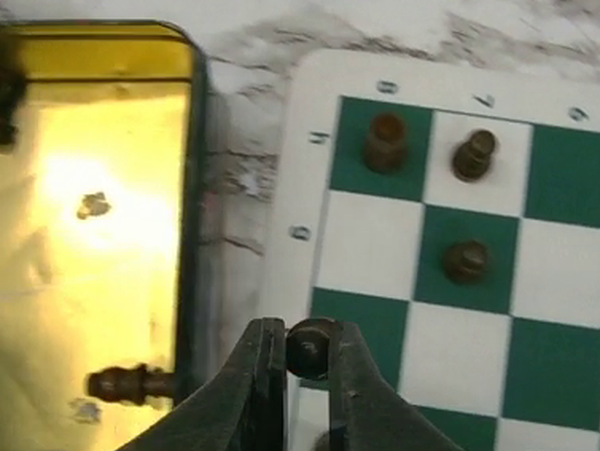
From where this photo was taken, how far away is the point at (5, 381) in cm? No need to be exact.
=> The point at (5, 381) appears at a camera distance of 26 cm.
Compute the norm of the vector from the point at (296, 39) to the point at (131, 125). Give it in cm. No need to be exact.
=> The vector from the point at (296, 39) to the point at (131, 125) has a length of 7 cm.
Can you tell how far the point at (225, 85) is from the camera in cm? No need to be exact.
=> The point at (225, 85) is at a depth of 28 cm.
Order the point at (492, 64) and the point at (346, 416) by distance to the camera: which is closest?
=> Weighing the point at (492, 64) against the point at (346, 416) for camera distance, the nearer is the point at (346, 416).
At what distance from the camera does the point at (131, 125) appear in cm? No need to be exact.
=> The point at (131, 125) sits 27 cm from the camera.
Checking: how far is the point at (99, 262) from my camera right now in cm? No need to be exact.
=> The distance from the camera to the point at (99, 262) comes out to 26 cm.
